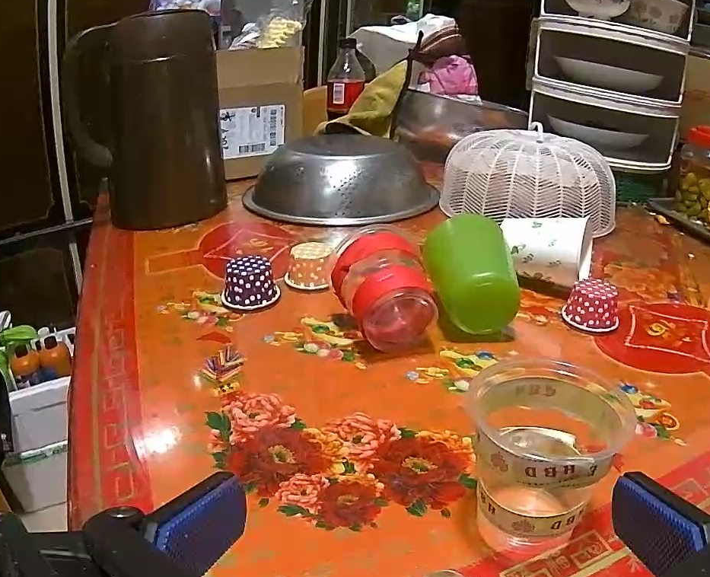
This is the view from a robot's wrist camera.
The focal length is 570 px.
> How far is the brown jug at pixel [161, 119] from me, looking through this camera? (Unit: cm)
62.0 centimetres, roughly.
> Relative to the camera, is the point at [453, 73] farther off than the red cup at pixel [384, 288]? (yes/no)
yes
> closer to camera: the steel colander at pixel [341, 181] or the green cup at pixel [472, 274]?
Looks like the green cup.
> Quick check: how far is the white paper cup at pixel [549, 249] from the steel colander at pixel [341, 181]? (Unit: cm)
Roughly 28.5 centimetres.
